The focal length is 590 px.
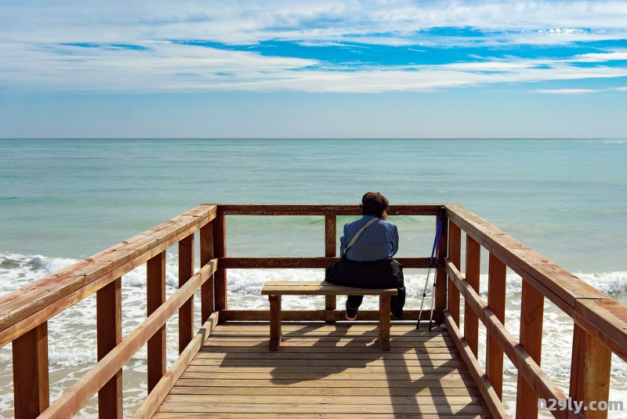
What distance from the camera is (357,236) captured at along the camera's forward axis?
457 centimetres

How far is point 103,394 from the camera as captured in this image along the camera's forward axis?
2715mm

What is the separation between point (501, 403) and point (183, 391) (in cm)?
194

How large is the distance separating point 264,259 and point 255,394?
5.35ft

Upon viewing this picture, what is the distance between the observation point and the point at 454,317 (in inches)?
196

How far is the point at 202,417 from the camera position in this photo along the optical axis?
3402 millimetres

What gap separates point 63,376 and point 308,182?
30.1 metres

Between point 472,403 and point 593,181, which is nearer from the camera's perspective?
point 472,403

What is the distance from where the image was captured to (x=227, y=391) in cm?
377

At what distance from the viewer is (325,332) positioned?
4.99m

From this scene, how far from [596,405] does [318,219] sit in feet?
56.6

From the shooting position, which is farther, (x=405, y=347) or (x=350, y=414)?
(x=405, y=347)

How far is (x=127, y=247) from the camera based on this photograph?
3.05 m

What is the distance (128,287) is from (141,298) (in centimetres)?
90

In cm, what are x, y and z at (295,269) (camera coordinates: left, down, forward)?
(34, 118, 1150)

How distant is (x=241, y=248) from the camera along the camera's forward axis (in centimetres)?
1523

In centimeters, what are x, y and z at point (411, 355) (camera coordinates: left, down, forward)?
(-73, 110, 443)

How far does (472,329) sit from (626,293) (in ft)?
27.1

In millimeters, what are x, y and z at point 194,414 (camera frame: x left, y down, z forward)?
(692, 1198, 3430)

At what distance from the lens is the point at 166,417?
11.1 feet

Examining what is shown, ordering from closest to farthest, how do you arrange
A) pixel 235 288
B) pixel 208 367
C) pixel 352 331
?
pixel 208 367, pixel 352 331, pixel 235 288

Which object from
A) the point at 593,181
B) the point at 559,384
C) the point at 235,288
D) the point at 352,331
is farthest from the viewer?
the point at 593,181

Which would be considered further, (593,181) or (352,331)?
(593,181)
